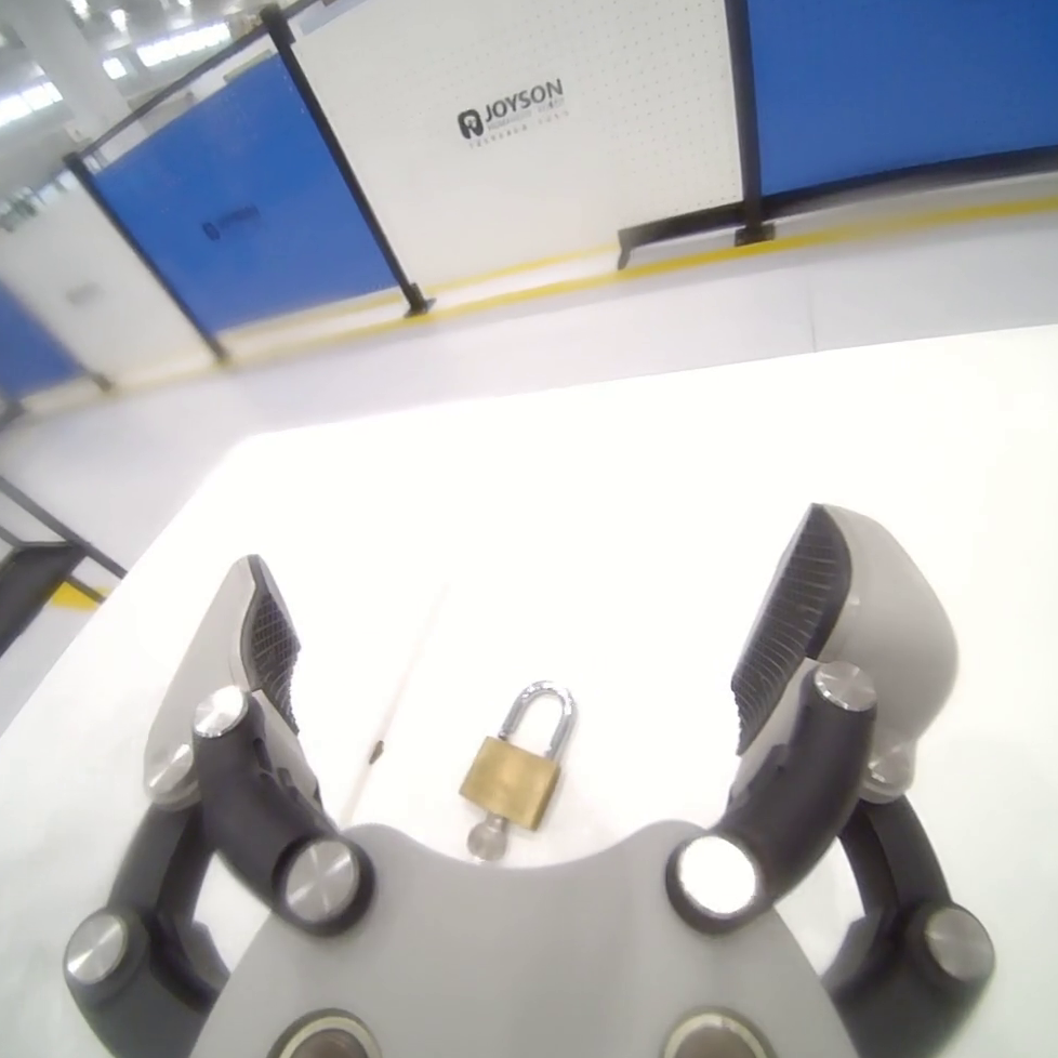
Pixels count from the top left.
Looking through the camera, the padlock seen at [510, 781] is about 10.4 in away.
